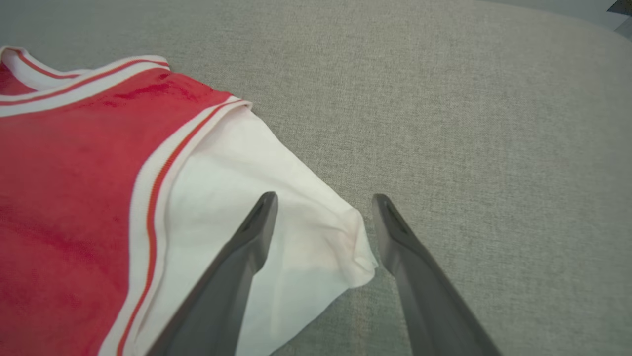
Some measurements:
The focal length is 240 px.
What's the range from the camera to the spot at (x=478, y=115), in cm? 15.7 cm from the camera.
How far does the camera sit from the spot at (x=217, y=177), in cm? The camera is 11.9 cm from the spot at (x=217, y=177).
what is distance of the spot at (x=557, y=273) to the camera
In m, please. Depth: 0.122 m.
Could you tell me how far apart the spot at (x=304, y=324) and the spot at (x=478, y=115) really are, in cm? Approximately 16.3 cm.
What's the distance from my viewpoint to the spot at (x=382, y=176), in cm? I'd say 14.2 cm.
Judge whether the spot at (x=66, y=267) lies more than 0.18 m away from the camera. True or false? false
